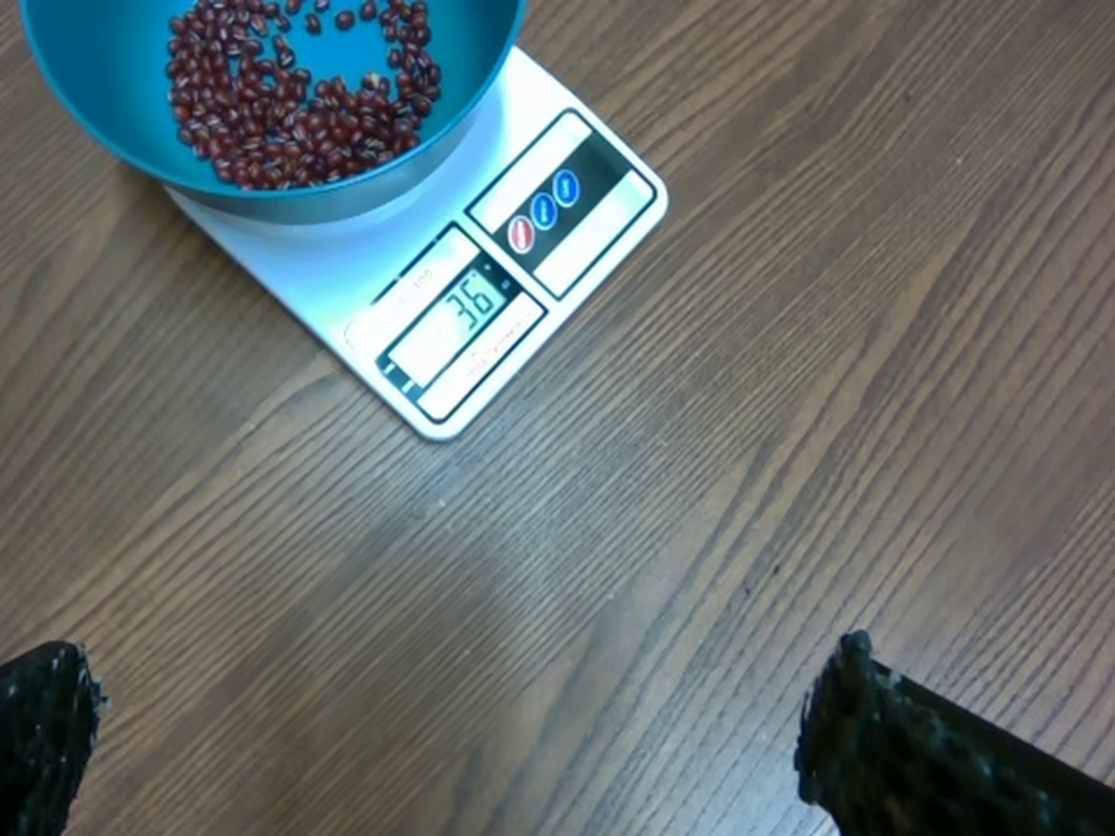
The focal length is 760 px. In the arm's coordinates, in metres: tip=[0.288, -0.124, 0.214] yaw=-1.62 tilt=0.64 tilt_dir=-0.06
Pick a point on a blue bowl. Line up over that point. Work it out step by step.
Blue bowl: at (96, 38)
Spot straight below the gripper: (456, 598)
Gap right in the picture ≈ -0.130 m
Gap up in the picture ≈ 0.197 m
Picture right, in the arm's axes = (cos(yaw), sin(yaw)) = (cos(-1.62), sin(-1.62)) = (-0.049, -0.999)
Picture up, in the arm's axes = (-sin(yaw), cos(yaw)) = (0.999, -0.049)
Move = gap right × picture right + gap up × picture up = -0.130 × (-0.049, -0.999) + 0.197 × (0.999, -0.049) = (0.203, 0.120) m
Goal = tip + move = (0.288, -0.124) + (0.203, 0.120) = (0.491, -0.004) m
Length of the move = √(0.203² + 0.120²) = 0.236 m
Lined up to begin with (within 0.02 m)? 0.236 ≥ 0.02, so no
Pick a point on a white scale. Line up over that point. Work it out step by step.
White scale: at (437, 282)
Spot straight below the gripper: (456, 598)
Gap right in the picture ≈ -0.008 m
Gap up in the picture ≈ 0.129 m
Picture right, in the arm's axes = (cos(yaw), sin(yaw)) = (cos(-1.62), sin(-1.62)) = (-0.049, -0.999)
Picture up, in the arm's axes = (-sin(yaw), cos(yaw)) = (0.999, -0.049)
Move = gap right × picture right + gap up × picture up = -0.008 × (-0.049, -0.999) + 0.129 × (0.999, -0.049) = (0.129, 0.002) m
Goal = tip + move = (0.288, -0.124) + (0.129, 0.002) = (0.417, -0.122) m
Length of the move = √(0.129² + 0.002²) = 0.129 m
Lined up to begin with (within 0.02 m)? 0.129 ≥ 0.02, so no
